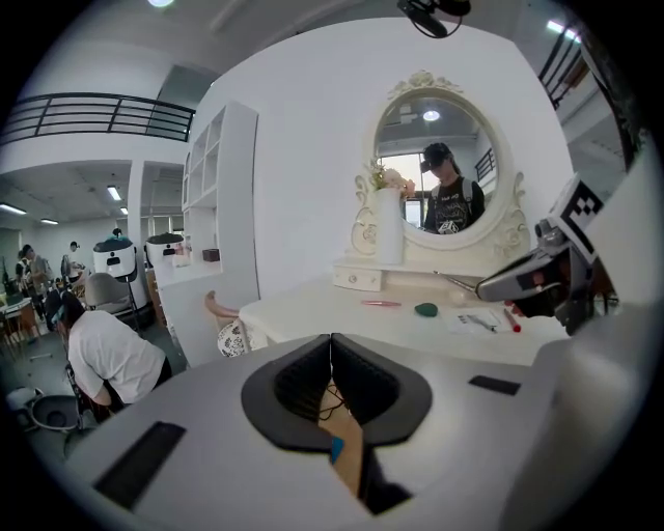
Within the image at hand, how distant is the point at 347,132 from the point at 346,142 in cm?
5.2

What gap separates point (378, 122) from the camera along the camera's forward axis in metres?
0.47

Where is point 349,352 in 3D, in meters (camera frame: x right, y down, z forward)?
(0.011, 0.054, 0.085)

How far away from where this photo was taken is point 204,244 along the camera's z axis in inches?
47.69

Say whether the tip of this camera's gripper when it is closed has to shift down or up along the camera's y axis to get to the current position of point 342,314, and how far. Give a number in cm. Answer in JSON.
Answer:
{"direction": "down", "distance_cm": 7.1}

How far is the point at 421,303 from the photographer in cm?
38.0

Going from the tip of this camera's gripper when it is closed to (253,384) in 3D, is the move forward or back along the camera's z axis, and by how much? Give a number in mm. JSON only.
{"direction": "back", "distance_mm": 58}

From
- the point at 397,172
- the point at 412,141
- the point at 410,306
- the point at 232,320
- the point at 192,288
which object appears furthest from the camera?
the point at 232,320

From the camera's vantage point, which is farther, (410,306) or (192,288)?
(192,288)

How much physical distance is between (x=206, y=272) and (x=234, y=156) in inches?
29.19

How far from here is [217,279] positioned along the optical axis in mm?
785

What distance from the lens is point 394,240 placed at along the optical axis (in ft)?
1.50

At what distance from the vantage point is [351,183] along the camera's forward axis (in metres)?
0.59

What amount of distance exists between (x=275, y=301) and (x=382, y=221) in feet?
1.32

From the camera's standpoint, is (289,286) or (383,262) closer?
(383,262)

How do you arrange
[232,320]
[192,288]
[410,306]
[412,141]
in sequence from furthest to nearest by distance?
[232,320]
[192,288]
[412,141]
[410,306]

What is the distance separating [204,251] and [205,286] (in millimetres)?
676

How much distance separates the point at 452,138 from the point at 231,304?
4.481 ft

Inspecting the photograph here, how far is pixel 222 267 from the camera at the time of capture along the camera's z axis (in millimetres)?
812

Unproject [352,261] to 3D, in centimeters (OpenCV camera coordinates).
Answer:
(7.6, 0.0, 54.5)

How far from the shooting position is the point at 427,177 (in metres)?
0.47

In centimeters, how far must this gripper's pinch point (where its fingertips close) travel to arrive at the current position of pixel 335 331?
20.3

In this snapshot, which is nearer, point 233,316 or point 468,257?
point 468,257

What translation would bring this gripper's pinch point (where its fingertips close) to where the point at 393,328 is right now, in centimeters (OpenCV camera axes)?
(12.0, 8.2, 18.2)

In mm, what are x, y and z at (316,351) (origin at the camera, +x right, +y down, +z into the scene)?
(-8, 55, 89)

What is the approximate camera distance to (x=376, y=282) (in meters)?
0.48

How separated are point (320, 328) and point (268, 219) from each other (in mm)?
790
